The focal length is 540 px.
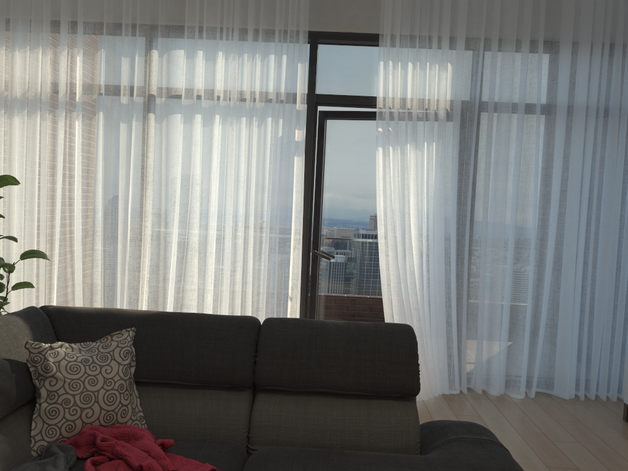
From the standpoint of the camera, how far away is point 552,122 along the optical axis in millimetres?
3708

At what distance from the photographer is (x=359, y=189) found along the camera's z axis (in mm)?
4139

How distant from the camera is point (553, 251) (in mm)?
3703

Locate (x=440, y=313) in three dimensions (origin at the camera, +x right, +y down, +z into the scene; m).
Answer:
(0.85, 0.52, 3.66)

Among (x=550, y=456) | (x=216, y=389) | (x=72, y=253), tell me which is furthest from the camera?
(x=72, y=253)

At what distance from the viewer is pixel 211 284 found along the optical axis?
3.78m

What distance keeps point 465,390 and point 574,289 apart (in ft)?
3.36

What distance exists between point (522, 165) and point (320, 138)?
1.47 metres

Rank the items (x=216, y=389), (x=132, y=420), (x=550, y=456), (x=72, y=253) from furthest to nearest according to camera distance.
(x=72, y=253) > (x=550, y=456) > (x=216, y=389) > (x=132, y=420)

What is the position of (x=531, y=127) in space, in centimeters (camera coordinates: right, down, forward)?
(147, -73, 368)

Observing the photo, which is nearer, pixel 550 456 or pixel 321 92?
pixel 550 456

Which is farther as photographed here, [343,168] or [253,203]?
[343,168]

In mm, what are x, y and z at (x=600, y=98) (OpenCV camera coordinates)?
(1929, -922, 3659)

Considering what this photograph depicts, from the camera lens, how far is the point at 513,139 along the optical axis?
12.1 feet

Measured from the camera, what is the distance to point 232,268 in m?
3.84

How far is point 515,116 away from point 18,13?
3.43 m

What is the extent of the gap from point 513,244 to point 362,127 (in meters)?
1.38

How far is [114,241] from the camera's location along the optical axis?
385 centimetres

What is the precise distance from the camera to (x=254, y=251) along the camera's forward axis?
3740 mm

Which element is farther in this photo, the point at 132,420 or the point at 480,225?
the point at 480,225

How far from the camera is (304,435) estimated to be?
2024 mm

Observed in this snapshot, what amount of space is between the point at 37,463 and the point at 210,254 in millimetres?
2343

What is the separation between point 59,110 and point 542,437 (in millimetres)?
3677
